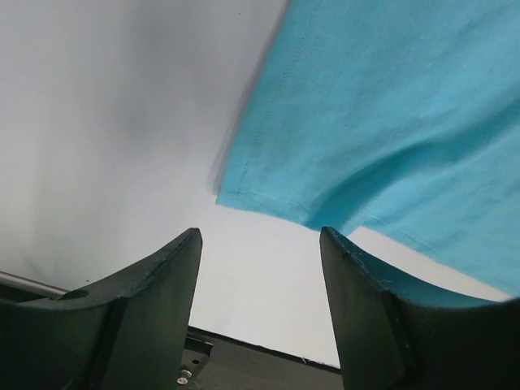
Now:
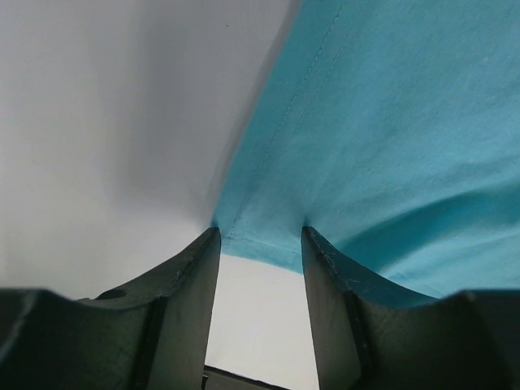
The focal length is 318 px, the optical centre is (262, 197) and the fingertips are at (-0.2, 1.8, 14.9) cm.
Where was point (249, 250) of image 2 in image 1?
[254, 203]
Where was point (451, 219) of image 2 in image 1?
[410, 163]
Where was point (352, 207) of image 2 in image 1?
[335, 158]
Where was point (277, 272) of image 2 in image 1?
[277, 223]
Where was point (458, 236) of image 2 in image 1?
[416, 174]
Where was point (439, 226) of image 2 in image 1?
[402, 168]
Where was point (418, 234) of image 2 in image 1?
[388, 177]
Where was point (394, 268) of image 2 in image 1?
[370, 206]
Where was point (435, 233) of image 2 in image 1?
[400, 174]
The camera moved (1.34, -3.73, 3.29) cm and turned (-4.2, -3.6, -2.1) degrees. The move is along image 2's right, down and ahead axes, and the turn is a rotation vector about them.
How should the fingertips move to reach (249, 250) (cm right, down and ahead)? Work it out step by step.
Match in image 1: (254, 203)
Lens distortion: small
With the camera's turn undone = (254, 203) rotated by (4.2, 3.6, 2.1) degrees = (274, 180)
Parallax in y = 180 − 250 = -70 px
Pixels from centre = 180 − 197 = -17 px
Depth = (focal length × move down − pixels from centre × move ahead) / parallax = (318 × (-3.73) − (-17) × 3.29) / (-70) = (-1186.14 − (-55.93)) / (-70) = -1130.21 / (-70) = 16.1 cm
Right of the camera = (x − centre x) × depth / focal length = (249 − 262) × 16.1 / 318 = -0.7 cm
Down from the camera = (y − centre y) × depth / focal length = (250 − 197) × 16.1 / 318 = 2.7 cm
From the fingertips = (right, down, depth) − fingertips = (-0.7, 2.7, 16.1) − (-0.2, 1.8, 14.9) = (-0.5, 0.9, 1.2) cm
Would closing now pinch that exact spot? maybe
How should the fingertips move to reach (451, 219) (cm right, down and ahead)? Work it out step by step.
Match in image 1: (410, 163)
Lens distortion: small
With the camera's turn undone = (410, 163) rotated by (4.2, 3.6, 2.1) degrees = (438, 144)
Parallax in y = 144 − 219 = -75 px
Pixels from centre = 144 − 197 = -53 px
Depth = (focal length × move down − pixels from centre × move ahead) / parallax = (318 × (-3.73) − (-53) × 3.29) / (-75) = (-1186.14 − (-174.37)) / (-75) = -1011.77 / (-75) = 13.5 cm
Right of the camera = (x − centre x) × depth / focal length = (451 − 262) × 13.5 / 318 = 8.0 cm
Down from the camera = (y − centre y) × depth / focal length = (219 − 197) × 13.5 / 318 = 0.9 cm
From the fingertips = (right, down, depth) − fingertips = (8.0, 0.9, 13.5) − (-0.2, 1.8, 14.9) = (8.2, -0.9, -1.4) cm
Would closing now pinch that exact spot? no
